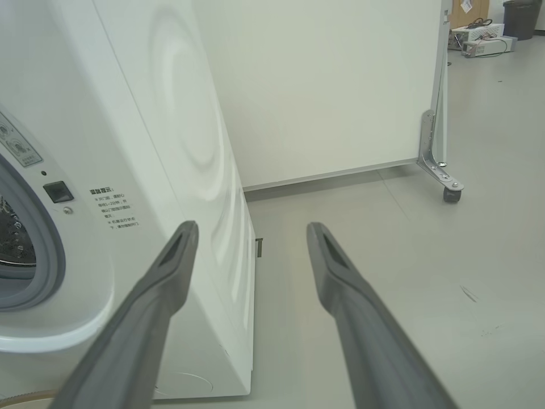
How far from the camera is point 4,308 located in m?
0.329

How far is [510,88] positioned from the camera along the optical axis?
1.454 m

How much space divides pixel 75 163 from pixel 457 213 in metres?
0.871

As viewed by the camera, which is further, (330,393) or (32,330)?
(330,393)

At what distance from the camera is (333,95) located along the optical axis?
0.794 meters

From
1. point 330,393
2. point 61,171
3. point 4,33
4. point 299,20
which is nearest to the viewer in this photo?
point 4,33

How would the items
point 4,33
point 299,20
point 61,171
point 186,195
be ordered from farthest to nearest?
point 299,20, point 186,195, point 61,171, point 4,33

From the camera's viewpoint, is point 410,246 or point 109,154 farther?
point 410,246

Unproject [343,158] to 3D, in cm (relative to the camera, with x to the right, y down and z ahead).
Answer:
(21.8, -14.4, 90.5)

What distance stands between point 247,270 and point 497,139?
1.036 m

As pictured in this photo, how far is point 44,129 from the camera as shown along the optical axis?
0.622 feet

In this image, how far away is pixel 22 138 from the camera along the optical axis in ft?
0.684

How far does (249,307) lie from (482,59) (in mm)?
2330

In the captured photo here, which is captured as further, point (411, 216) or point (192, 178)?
point (411, 216)

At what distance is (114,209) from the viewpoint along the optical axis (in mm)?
234

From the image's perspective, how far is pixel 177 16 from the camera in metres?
0.396

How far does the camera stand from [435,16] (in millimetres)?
714

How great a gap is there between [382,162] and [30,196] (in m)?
0.902

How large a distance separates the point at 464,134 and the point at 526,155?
236mm

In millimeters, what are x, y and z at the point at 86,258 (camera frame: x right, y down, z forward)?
(-207, 60, 287)

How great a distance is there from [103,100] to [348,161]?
811mm

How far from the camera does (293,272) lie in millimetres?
711

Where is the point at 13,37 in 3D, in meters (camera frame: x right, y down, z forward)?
(-0.168, -0.109, 0.156)
